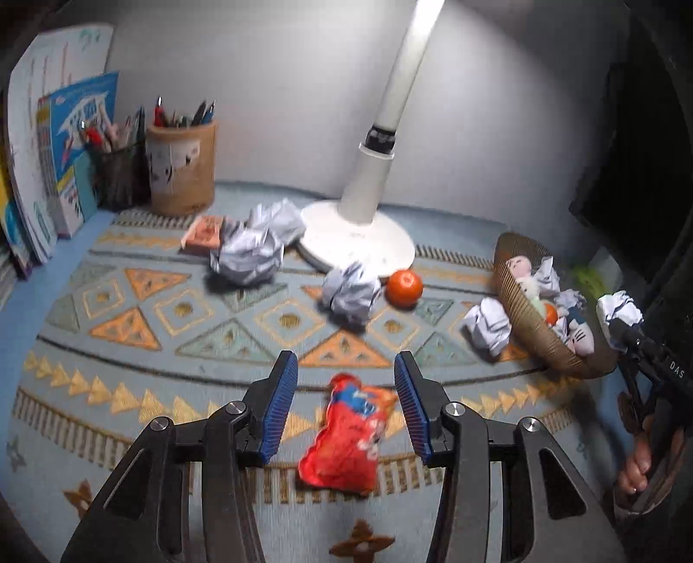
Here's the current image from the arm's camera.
[INFO] range to the surface at (361, 249): 30.7 cm.
[INFO] the surface at (255, 421) camera distance: 7.0 cm.
[INFO] the surface at (363, 264) ↔ the surface at (430, 111) distance: 26.7 cm.
[INFO] the surface at (208, 370) vs the surface at (430, 111) farther: The surface at (430, 111).
